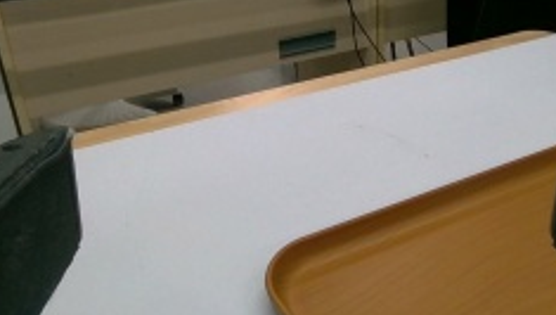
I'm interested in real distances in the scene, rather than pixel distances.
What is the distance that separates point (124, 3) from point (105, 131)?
3.082 feet

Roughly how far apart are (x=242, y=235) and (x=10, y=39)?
3.959ft

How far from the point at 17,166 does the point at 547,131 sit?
0.397 meters

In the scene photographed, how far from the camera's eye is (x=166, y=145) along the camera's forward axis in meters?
0.420

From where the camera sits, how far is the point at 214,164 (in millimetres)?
383

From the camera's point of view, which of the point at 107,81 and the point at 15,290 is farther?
the point at 107,81

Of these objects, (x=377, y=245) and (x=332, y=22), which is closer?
(x=377, y=245)

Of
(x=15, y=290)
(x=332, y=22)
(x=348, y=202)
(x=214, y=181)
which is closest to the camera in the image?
(x=15, y=290)

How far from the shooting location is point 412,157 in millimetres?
368

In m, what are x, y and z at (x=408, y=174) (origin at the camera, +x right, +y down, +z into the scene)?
(0.086, 0.011, 0.348)

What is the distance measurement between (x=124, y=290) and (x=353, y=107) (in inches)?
10.79

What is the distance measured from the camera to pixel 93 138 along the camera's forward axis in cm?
48.8

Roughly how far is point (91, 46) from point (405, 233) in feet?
4.106

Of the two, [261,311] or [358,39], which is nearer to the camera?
[261,311]

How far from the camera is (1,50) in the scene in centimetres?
124.5

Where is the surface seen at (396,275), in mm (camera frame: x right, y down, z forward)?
(56, 56, 253)

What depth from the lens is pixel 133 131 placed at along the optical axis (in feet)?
1.637

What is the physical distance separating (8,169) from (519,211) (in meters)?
0.281

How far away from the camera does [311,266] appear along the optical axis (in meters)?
0.263

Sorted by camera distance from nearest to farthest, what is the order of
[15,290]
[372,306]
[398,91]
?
1. [15,290]
2. [372,306]
3. [398,91]

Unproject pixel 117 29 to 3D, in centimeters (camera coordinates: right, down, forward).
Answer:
(-43.6, -34.6, 135.2)

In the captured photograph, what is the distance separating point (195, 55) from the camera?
1.482 meters

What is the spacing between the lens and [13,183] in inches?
2.94
